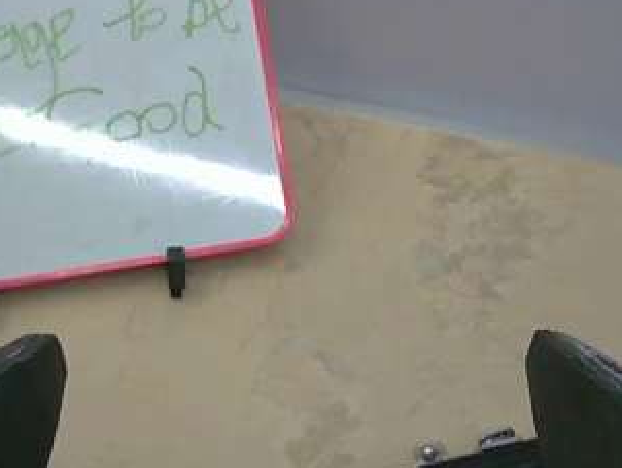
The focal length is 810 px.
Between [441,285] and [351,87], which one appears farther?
[351,87]

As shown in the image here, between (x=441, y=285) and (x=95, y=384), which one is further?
(x=441, y=285)

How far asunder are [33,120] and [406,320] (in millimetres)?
319

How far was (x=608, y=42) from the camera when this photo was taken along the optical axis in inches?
26.76

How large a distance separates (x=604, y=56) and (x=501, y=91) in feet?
0.31

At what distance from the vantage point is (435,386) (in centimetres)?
59.2

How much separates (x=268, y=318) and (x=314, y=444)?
0.11 m

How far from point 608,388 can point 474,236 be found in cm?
56.9

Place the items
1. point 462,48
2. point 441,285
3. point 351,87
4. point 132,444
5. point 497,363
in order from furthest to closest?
point 351,87 > point 462,48 > point 441,285 > point 497,363 > point 132,444

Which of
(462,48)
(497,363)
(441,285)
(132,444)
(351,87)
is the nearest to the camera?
(132,444)

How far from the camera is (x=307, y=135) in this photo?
735 millimetres

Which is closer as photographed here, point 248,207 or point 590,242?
point 248,207

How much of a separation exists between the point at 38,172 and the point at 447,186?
33.9 centimetres

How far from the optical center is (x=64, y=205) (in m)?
0.60

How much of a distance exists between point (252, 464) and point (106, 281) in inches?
7.41

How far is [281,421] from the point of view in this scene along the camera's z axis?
1.865 feet

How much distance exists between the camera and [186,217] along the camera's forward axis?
61.5 cm

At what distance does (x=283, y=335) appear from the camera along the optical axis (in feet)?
2.00

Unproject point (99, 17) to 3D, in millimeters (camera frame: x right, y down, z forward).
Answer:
(-160, -163, 613)

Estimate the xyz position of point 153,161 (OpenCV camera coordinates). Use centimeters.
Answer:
(-11.9, -5.4, 61.4)

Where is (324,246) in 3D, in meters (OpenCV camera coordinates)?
(0.011, 0.010, 0.662)

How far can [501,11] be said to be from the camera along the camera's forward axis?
0.68 metres

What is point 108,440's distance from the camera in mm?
553
